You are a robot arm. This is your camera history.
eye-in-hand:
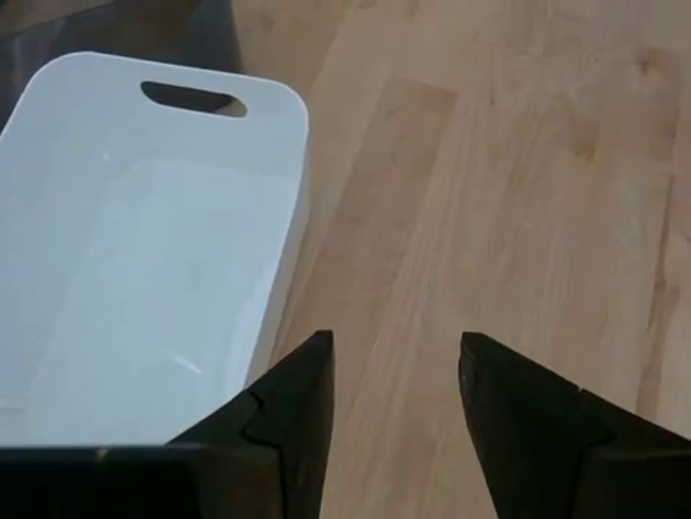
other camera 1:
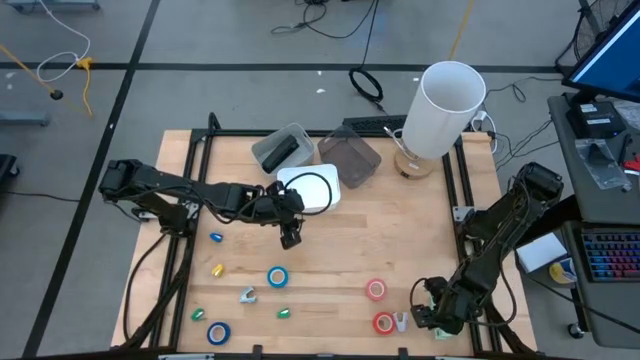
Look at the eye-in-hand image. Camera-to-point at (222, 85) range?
Roughly 0.225m.
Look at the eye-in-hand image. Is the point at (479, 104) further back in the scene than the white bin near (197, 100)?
Yes.
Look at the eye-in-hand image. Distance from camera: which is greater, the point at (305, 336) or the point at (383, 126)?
The point at (383, 126).
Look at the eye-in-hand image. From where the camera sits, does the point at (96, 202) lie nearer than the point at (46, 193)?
No.
